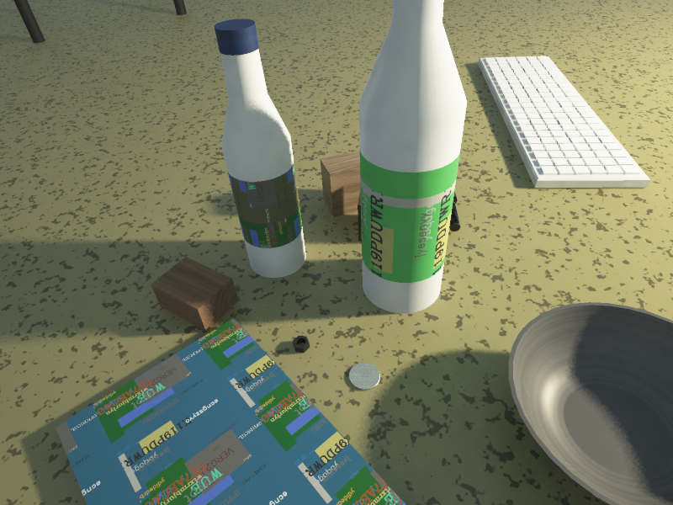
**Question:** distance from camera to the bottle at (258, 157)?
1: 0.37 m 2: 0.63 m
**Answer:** 1

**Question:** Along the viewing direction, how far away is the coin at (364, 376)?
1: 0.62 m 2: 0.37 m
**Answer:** 2

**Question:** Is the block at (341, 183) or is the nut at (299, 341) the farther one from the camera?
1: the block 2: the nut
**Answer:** 1

